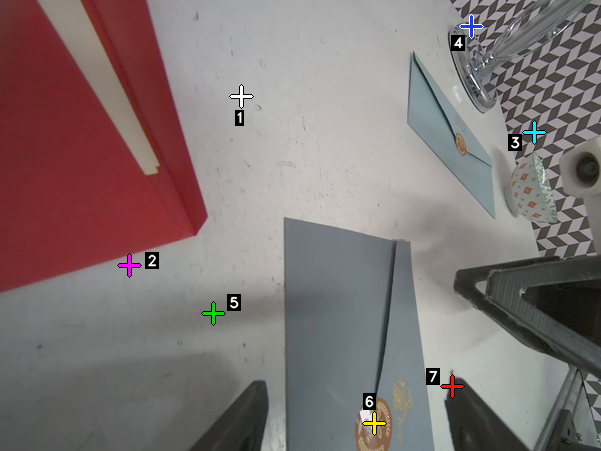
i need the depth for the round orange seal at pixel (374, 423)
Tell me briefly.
5.4 inches.
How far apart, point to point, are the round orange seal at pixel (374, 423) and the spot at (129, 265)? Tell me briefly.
Around 5.7 inches.
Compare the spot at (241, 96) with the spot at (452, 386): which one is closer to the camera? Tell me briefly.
The spot at (452, 386), I think.
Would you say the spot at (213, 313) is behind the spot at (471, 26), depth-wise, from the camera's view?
nope
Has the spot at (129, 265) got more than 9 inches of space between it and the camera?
nope
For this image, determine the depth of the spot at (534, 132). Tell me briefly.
Depth: 20.9 inches.
